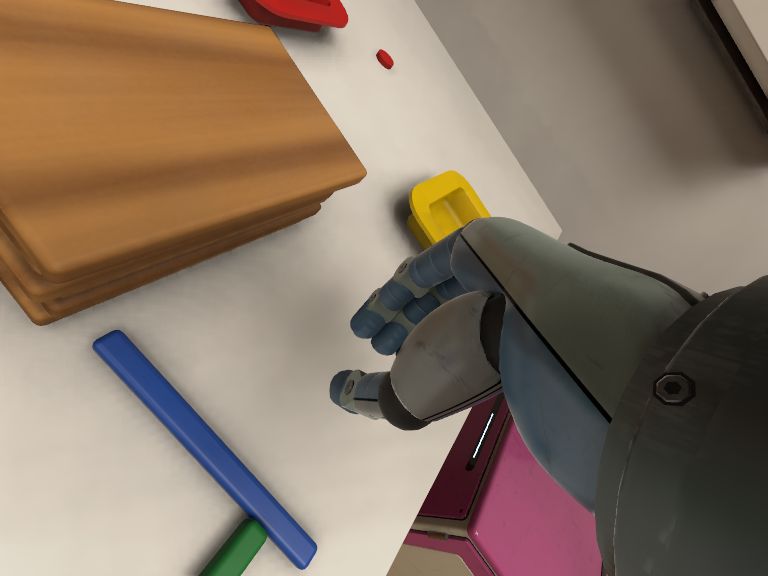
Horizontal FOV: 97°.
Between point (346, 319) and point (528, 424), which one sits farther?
point (346, 319)

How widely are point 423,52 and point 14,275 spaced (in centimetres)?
58.8

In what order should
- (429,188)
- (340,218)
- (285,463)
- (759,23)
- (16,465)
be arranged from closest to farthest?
(16,465) < (285,463) < (340,218) < (429,188) < (759,23)

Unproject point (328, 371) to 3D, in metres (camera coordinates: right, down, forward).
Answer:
(-0.035, 0.052, 0.215)

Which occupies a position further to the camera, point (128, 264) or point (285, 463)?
point (285, 463)

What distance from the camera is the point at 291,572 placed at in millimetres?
162

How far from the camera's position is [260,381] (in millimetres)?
186

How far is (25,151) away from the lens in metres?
0.098

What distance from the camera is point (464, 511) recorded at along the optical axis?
44.3 centimetres

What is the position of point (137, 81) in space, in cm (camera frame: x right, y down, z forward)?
(-9.2, -7.7, 12.9)

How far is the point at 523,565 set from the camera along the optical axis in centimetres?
43.4

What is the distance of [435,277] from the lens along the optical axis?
0.134 metres

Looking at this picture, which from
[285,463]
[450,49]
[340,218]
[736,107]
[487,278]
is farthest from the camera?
[450,49]

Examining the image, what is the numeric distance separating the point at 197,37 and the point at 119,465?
0.187m

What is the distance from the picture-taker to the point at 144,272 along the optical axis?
14.9 centimetres

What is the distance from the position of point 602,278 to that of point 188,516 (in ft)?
0.585

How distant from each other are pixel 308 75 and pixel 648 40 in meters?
0.616

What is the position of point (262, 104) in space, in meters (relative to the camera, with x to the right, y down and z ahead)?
(-0.059, -0.089, 0.166)

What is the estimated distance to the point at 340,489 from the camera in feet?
0.628

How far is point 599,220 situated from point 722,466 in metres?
0.836

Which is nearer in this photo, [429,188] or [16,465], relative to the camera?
[16,465]

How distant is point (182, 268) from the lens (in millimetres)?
178

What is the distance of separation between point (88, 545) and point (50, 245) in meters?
0.111
